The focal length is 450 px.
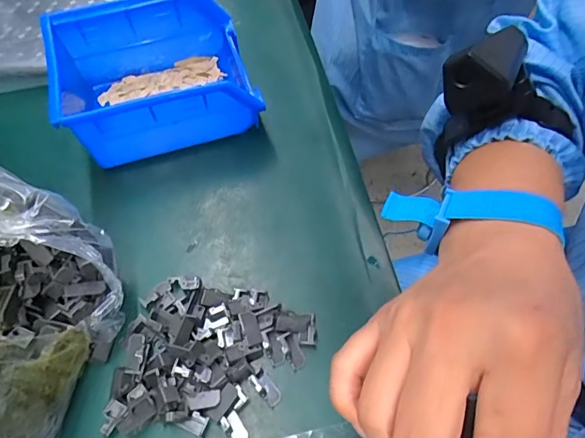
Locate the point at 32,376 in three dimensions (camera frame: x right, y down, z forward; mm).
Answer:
(-130, 79, 225)

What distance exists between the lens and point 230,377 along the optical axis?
0.886ft

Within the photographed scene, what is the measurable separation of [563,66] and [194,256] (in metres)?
0.258

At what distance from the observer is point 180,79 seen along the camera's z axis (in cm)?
37.9

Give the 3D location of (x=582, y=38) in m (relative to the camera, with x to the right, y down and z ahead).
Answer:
(0.165, -0.103, 0.255)

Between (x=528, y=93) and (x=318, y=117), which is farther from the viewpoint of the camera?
(x=318, y=117)

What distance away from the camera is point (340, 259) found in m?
0.317

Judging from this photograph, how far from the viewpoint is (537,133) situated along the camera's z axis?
0.246m

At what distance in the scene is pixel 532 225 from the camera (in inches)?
7.95

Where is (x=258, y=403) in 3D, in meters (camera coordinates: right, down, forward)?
(-0.021, 0.110, 0.271)

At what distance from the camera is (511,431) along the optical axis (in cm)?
14.4

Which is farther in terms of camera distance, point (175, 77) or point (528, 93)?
point (175, 77)

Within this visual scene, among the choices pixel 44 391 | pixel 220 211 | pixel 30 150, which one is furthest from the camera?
pixel 30 150

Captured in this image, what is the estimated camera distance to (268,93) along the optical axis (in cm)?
39.4

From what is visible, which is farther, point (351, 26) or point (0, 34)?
point (351, 26)

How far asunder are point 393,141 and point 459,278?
2.583 ft

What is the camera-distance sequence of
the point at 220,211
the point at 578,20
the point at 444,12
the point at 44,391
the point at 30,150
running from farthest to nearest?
the point at 444,12
the point at 30,150
the point at 220,211
the point at 578,20
the point at 44,391

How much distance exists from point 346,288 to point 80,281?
0.546 feet

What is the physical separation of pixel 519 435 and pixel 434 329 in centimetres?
3.9

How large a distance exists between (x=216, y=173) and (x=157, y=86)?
100 mm

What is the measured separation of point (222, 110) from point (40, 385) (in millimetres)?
204

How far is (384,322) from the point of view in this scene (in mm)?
189

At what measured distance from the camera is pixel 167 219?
33.2 cm
